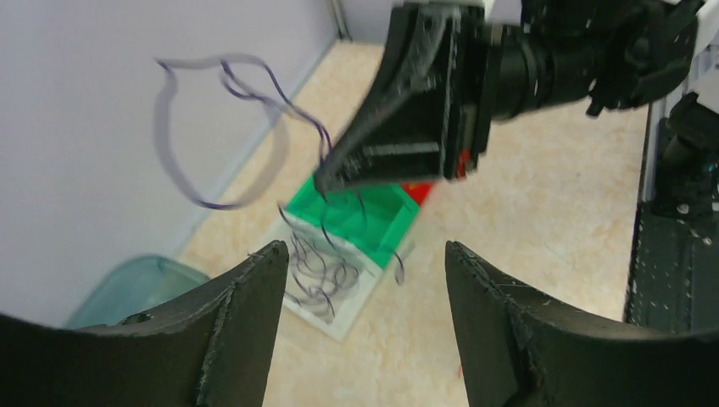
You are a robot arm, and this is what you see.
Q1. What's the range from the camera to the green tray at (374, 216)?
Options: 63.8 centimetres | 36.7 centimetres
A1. 63.8 centimetres

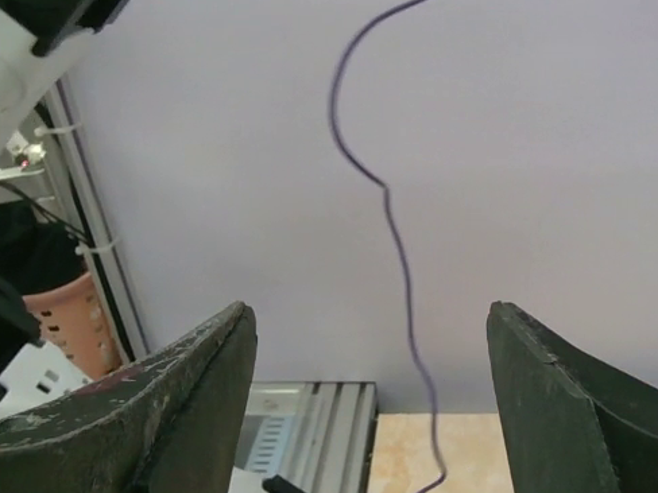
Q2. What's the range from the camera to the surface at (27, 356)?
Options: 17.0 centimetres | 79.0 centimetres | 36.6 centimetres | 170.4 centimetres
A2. 36.6 centimetres

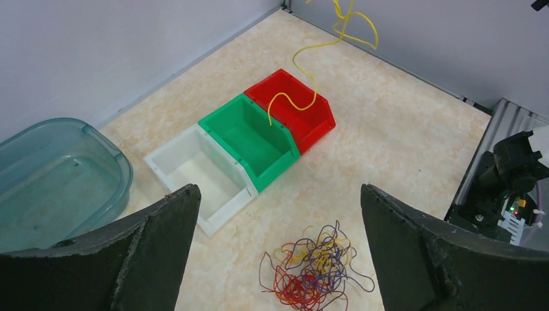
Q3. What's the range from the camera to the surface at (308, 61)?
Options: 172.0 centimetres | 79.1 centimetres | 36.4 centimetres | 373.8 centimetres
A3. 79.1 centimetres

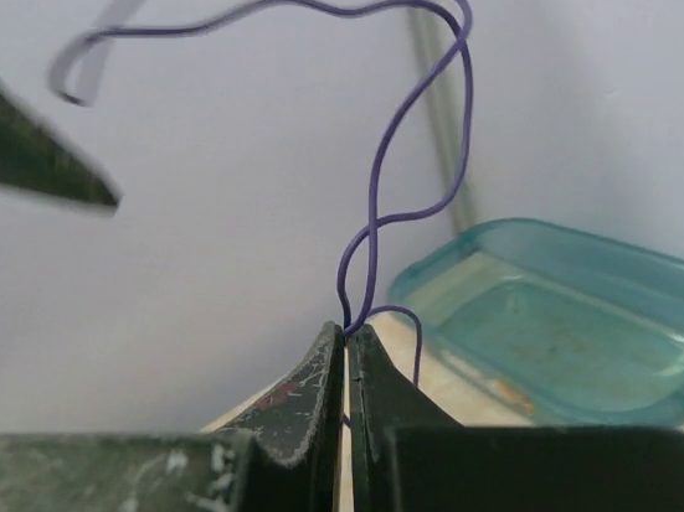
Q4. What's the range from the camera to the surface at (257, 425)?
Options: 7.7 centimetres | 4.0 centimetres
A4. 7.7 centimetres

